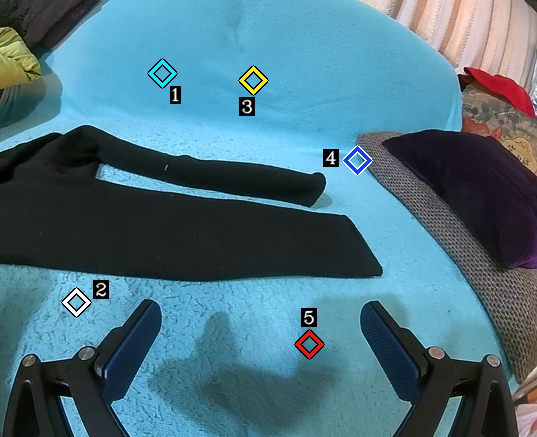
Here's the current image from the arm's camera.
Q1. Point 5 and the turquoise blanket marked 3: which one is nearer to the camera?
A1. point 5

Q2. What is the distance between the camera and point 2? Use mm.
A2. 120 millimetres

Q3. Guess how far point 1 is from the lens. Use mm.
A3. 447 millimetres

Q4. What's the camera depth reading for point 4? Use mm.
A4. 598 millimetres

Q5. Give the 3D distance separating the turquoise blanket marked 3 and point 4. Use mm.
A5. 331 millimetres

